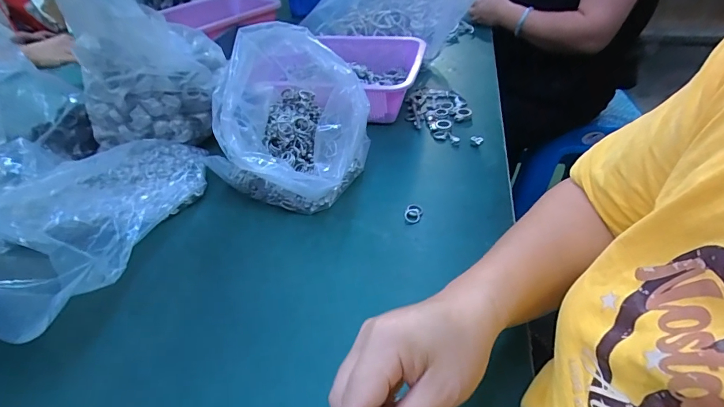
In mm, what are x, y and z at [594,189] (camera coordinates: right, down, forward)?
(181, -11, 294)

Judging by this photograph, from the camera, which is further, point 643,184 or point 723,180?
point 643,184

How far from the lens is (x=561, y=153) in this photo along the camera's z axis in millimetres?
999

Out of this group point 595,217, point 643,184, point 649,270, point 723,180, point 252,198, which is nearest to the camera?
point 723,180

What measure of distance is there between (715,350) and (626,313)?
0.051 m

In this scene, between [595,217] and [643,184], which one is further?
[595,217]

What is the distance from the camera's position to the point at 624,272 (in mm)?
213

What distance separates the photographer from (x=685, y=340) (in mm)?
163

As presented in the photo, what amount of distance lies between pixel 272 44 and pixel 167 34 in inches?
7.63

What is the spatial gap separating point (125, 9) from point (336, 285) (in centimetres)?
41.1

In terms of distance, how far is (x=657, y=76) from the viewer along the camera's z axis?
1.682m

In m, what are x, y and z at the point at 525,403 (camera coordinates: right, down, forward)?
(0.122, 0.150, 0.282)

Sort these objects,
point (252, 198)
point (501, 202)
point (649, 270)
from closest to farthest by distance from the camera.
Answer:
point (649, 270)
point (501, 202)
point (252, 198)

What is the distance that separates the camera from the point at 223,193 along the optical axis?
0.542 m

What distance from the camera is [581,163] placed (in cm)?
31.6

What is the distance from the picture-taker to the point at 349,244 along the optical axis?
448 mm

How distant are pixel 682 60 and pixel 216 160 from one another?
2.018 metres

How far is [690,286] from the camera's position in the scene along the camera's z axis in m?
0.174

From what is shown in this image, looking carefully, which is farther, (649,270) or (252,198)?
(252,198)

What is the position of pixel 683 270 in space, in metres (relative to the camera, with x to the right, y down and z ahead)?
(0.155, 0.032, 0.182)

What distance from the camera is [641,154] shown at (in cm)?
25.2

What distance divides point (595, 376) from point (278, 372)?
0.246 metres

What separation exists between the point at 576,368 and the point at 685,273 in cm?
7.8
